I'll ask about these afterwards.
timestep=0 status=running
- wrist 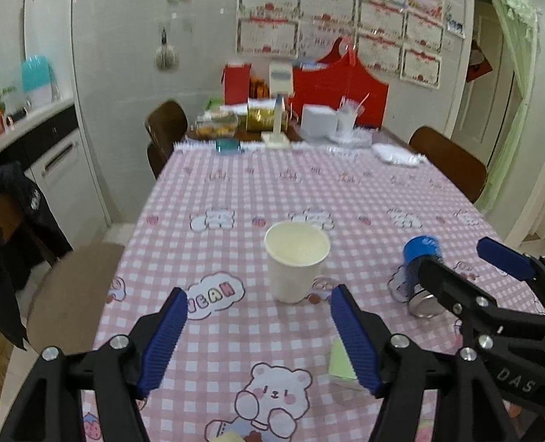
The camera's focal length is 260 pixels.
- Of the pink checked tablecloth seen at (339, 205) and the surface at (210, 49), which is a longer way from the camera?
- The surface at (210, 49)
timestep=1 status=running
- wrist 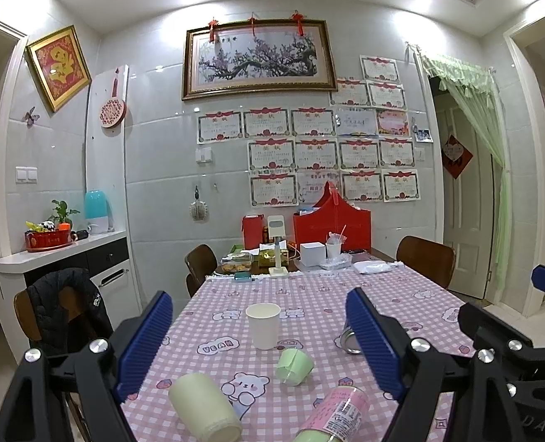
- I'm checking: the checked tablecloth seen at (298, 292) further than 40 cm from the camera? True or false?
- True
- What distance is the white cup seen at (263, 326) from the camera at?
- 48.6 cm
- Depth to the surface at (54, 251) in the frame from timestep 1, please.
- 82.1 cm
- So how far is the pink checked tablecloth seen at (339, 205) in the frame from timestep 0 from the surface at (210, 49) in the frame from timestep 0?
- 92.5 cm
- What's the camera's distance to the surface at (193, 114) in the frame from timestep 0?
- 110.3 cm
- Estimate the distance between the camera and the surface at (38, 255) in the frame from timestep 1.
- 74.0 cm
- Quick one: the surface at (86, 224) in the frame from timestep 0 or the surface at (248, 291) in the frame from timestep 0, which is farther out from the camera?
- The surface at (86, 224) in the frame from timestep 0
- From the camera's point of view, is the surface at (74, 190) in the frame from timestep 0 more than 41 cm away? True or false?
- True
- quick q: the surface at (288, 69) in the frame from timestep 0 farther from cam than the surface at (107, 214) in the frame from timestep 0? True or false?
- False
